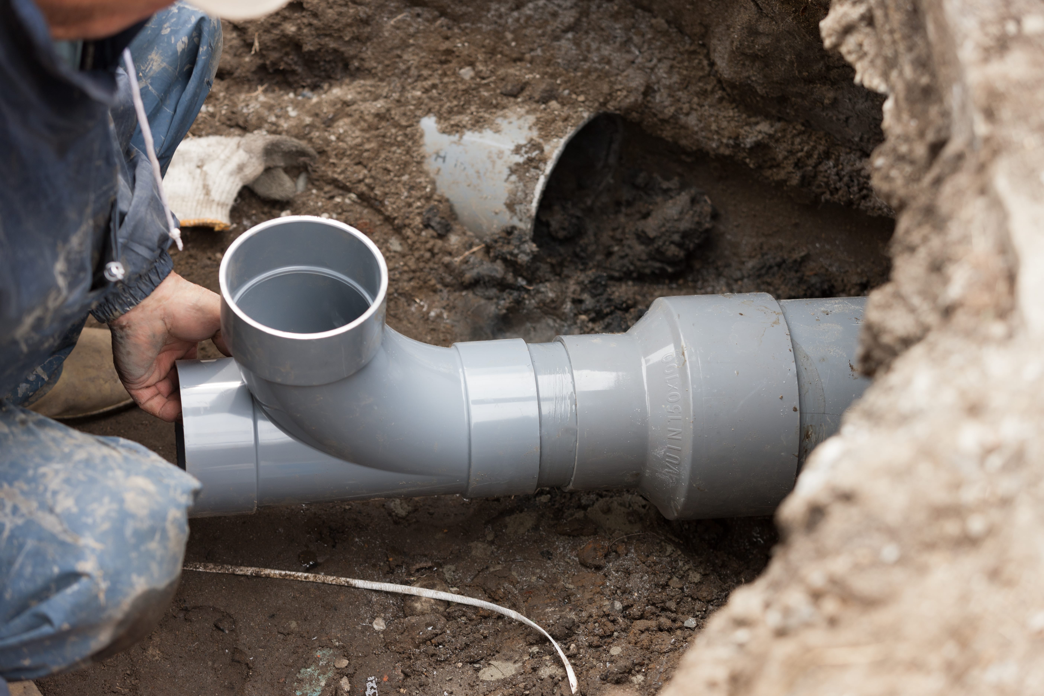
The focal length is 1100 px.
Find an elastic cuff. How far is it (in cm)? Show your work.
Position in the image: (133, 290)
Endpoints: (95, 318), (172, 260)
Apparent size = sqrt((172 - 95)^2 + (318 - 260)^2) = 96 px
Physical size ≈ 6.9 cm
Depth = focal length * physical size / apparent size = 1100 * 6.9 / 96 = 79.1 cm
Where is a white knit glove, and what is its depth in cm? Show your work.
Position in the image: (228, 173)
Endpoints: (167, 194), (311, 148)
Apparent size = sqrt((311 - 167)^2 + (194 - 148)^2) = 151 px
Physical size ≈ 14.1 cm
Depth = focal length * physical size / apparent size = 1100 * 14.1 / 151 = 102.7 cm
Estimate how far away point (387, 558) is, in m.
0.901
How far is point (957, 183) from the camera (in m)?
0.544
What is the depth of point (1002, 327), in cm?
51.0
